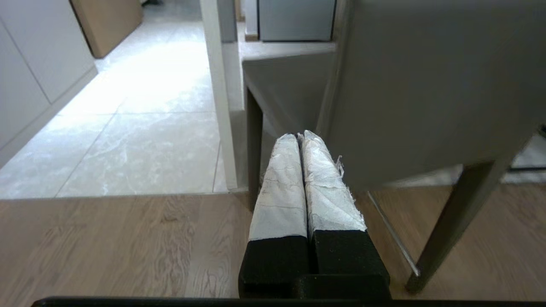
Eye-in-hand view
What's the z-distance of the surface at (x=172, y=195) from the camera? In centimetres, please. 109.3 centimetres.
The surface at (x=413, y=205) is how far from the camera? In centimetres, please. 107.7 centimetres.
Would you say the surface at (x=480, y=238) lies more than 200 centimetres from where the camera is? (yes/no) No.
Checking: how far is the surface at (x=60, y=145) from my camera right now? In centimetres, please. 132.7 centimetres.
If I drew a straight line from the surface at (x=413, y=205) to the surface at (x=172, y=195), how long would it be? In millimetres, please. 938 millimetres.
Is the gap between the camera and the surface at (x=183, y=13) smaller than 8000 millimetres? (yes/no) Yes.
